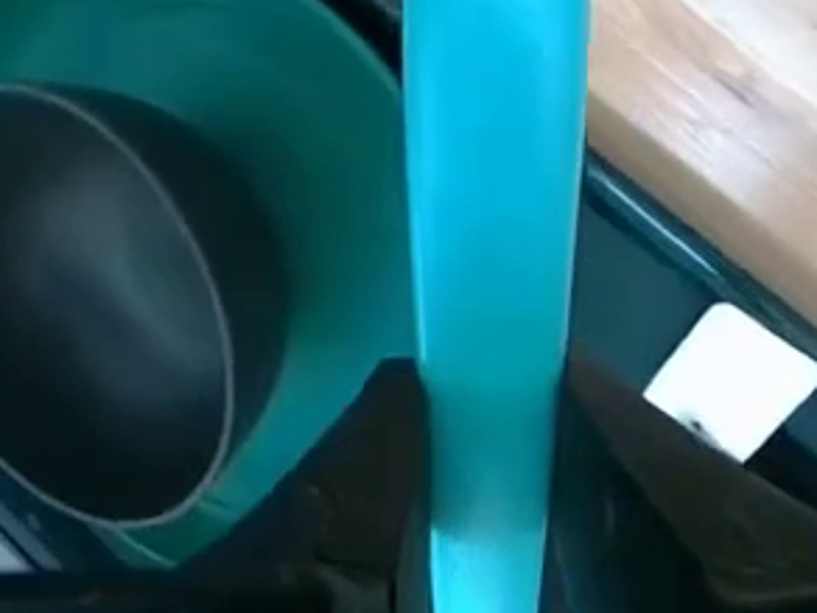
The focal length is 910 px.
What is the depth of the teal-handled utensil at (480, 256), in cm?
10.2
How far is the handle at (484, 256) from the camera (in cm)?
10.2
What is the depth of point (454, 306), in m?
0.101
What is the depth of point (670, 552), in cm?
7.1
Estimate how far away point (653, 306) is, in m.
0.291
